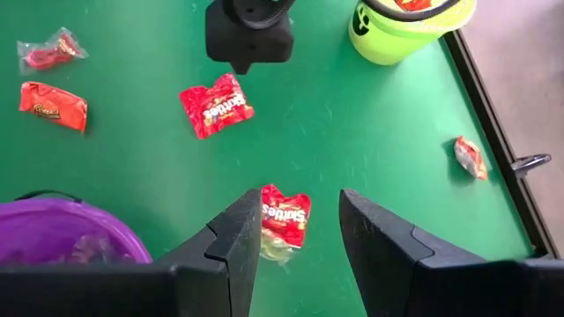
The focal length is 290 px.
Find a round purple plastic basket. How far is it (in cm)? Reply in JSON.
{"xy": [44, 223], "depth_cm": 23.8}
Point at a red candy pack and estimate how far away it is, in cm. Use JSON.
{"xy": [218, 108], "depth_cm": 37.1}
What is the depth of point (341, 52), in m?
0.447
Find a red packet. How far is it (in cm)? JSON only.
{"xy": [48, 101], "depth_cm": 32.5}
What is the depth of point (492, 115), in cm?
47.0
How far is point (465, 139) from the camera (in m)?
0.444
